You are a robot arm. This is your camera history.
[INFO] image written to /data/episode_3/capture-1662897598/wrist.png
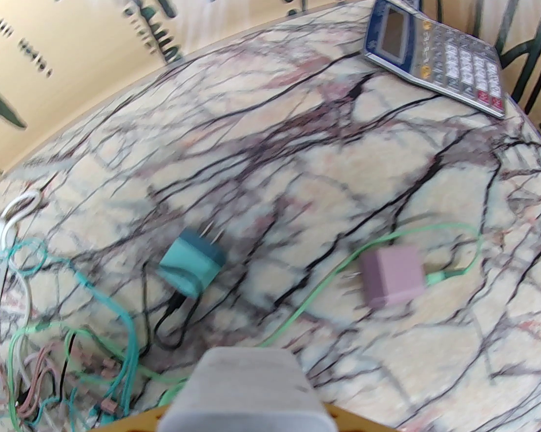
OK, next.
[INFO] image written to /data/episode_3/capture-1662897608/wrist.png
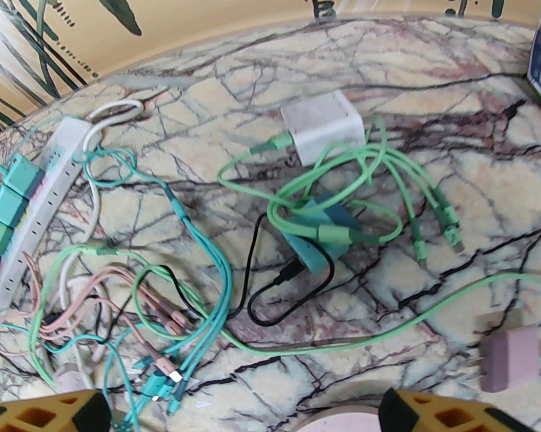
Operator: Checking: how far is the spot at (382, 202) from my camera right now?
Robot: 24.7 centimetres
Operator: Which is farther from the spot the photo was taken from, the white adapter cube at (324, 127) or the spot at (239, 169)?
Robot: The spot at (239, 169)
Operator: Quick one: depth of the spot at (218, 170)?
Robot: 29.6 centimetres
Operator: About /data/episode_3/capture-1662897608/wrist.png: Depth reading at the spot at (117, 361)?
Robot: 24.4 centimetres
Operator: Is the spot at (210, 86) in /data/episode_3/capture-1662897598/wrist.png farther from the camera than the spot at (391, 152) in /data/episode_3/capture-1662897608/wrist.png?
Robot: Yes
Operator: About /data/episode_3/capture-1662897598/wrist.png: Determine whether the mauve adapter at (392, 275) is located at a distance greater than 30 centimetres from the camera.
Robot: No
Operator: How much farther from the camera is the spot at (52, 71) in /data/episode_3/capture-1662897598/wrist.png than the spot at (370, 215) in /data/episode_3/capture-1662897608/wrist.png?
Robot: 11.0 centimetres
